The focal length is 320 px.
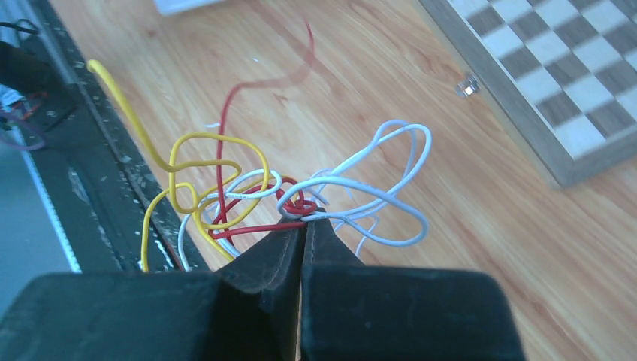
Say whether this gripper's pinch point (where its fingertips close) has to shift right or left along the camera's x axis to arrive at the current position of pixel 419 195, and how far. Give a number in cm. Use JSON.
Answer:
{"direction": "right", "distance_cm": 12.0}

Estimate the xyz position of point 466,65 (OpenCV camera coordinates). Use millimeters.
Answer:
(166, -124, 351)

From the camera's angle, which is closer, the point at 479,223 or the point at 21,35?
the point at 479,223

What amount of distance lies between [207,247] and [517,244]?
1.138 feet

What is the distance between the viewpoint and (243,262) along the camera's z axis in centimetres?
8.7

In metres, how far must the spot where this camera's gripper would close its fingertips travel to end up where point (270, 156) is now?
0.267

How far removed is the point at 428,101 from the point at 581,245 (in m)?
0.208

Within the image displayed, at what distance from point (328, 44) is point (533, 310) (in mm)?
376

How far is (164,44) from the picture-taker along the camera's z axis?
0.495 m

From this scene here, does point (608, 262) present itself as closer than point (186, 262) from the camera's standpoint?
Yes

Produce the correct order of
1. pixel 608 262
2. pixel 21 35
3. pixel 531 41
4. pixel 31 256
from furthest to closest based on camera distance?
pixel 21 35 → pixel 31 256 → pixel 531 41 → pixel 608 262

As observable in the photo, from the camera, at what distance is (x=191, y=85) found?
0.465 m

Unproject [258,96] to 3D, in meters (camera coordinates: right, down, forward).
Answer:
(-0.077, -0.110, 0.432)

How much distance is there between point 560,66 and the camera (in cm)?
32.1

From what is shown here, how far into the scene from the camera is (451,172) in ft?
1.146

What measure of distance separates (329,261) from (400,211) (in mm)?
284

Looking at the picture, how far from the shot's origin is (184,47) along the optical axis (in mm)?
484

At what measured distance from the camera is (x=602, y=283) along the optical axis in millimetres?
295

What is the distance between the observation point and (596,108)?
1.000 feet

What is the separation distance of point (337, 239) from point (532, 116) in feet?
1.025

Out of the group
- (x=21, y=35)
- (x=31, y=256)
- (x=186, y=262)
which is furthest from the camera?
(x=21, y=35)

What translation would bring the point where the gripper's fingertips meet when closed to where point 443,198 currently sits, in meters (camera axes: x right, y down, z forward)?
(0.144, 0.003, 0.196)

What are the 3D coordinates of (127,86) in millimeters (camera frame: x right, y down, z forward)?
(-291, -142, 495)

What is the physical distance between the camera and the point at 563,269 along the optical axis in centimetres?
30.4

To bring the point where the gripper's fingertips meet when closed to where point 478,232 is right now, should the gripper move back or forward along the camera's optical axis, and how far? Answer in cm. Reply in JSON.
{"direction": "forward", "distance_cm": 18.0}

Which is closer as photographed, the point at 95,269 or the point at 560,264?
the point at 560,264

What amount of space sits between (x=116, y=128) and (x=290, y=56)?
0.288 m
